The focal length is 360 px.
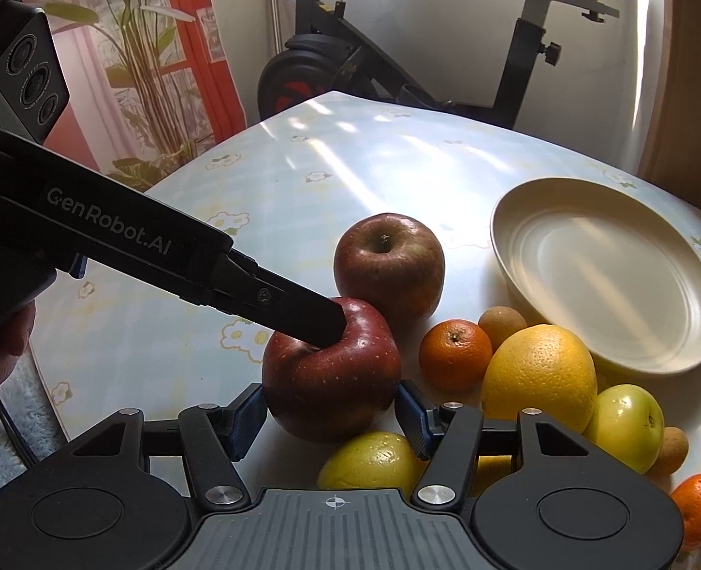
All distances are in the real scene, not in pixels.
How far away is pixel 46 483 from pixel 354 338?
0.344ft

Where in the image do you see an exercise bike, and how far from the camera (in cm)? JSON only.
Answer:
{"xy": [329, 62], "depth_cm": 86.0}

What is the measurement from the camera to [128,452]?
61 mm

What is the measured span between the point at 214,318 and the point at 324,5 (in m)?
0.944

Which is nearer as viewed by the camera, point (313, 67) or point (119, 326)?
point (119, 326)

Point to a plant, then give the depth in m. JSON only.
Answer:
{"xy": [145, 62], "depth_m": 0.563}

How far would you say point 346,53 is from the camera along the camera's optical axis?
32.42 inches

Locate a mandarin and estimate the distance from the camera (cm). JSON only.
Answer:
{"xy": [455, 355], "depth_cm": 16.7}

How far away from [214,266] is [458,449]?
0.245ft

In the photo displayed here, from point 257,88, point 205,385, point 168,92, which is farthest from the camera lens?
point 257,88

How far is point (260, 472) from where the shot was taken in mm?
161

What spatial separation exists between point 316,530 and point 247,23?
4.678ft

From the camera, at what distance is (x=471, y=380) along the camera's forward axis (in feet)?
0.544

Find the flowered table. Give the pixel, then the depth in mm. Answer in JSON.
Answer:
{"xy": [396, 170], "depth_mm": 353}

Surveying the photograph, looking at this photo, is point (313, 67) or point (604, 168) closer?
point (604, 168)

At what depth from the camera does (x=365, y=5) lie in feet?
3.088

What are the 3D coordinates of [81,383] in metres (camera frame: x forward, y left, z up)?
(0.206, 0.199, -0.071)

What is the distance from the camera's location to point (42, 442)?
6.94 inches

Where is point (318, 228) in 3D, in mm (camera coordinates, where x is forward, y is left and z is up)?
(296, 26, 47)

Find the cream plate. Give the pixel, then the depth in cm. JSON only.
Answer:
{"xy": [604, 275], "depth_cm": 22.2}

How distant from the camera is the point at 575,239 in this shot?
0.251m

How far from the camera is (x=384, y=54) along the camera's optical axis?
2.627 feet

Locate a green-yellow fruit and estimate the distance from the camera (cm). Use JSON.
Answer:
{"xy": [626, 427], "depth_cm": 11.3}
